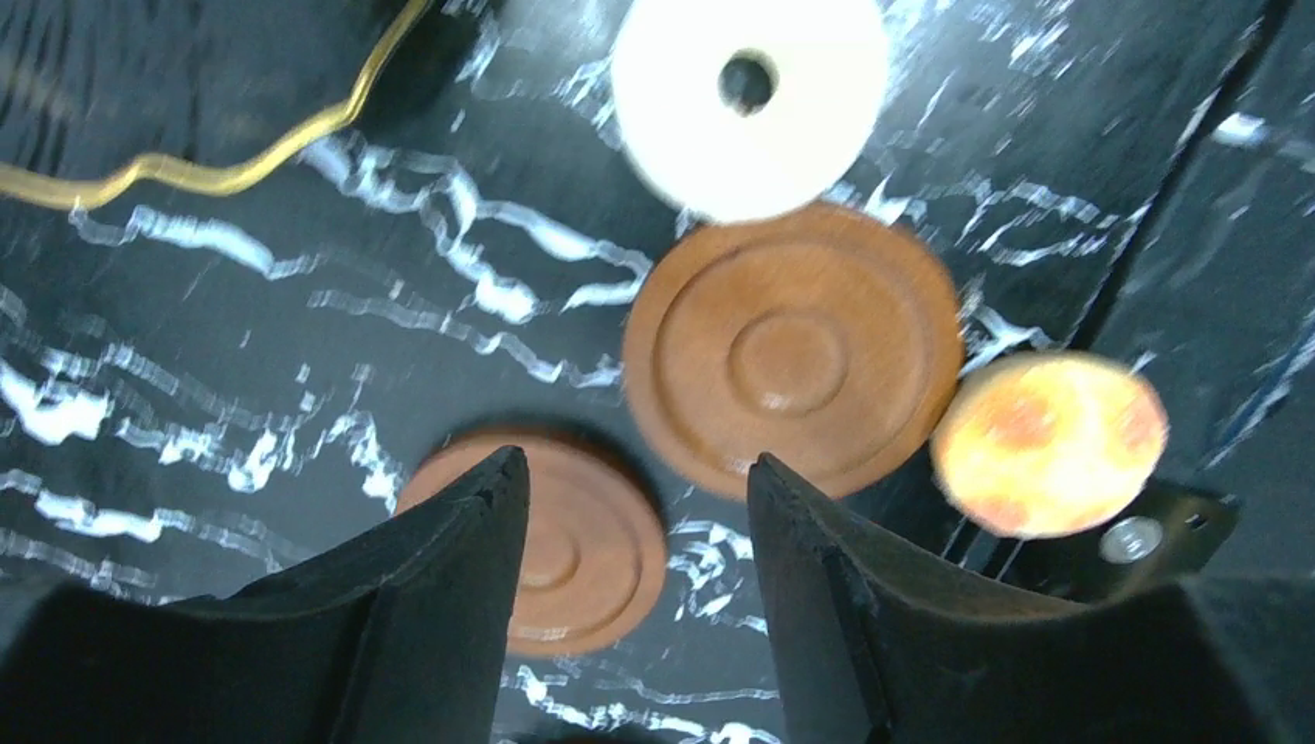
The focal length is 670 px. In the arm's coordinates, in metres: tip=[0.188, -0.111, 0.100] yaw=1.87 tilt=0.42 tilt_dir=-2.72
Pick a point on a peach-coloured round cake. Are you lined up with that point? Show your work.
Peach-coloured round cake: pixel (1052, 433)
Going straight down, the gripper lands at: (651, 329)
Gap right in the picture ≈ 0.120 m
Gap up in the picture ≈ -0.019 m
Picture right, in the arm's axes = (cos(yaw), sin(yaw)) = (cos(1.87), sin(1.87)) = (-0.295, 0.956)
Picture up, in the arm's axes = (-sin(yaw), cos(yaw)) = (-0.956, -0.295)
Move = gap right × picture right + gap up × picture up = 0.120 × (-0.295, 0.956) + (-0.019) × (-0.956, -0.295) = (-0.017, 0.120) m
Target = tip + move = (0.188, -0.111) + (-0.017, 0.120) = (0.171, 0.009) m
Length of the move = √((-0.017)² + 0.120²) = 0.121 m
Lined up (within 0.02 m)? 0.121 ≥ 0.02, so no
